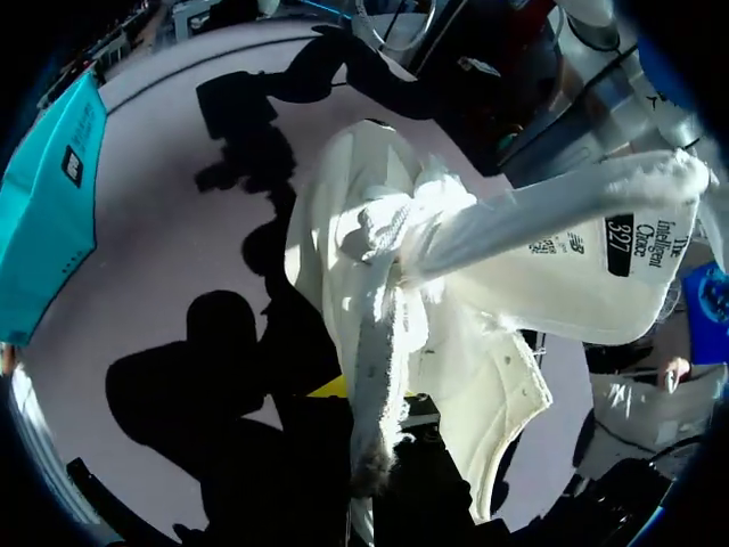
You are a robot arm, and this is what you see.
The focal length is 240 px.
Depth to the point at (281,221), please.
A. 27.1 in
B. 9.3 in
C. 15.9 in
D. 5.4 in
B.
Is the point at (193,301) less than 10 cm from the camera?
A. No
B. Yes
A.
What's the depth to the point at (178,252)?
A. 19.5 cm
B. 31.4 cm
A.
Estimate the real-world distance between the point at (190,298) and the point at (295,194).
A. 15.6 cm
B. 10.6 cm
A.
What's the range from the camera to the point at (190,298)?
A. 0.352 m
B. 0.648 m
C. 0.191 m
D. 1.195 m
C.
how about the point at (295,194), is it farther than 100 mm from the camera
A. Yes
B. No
A.
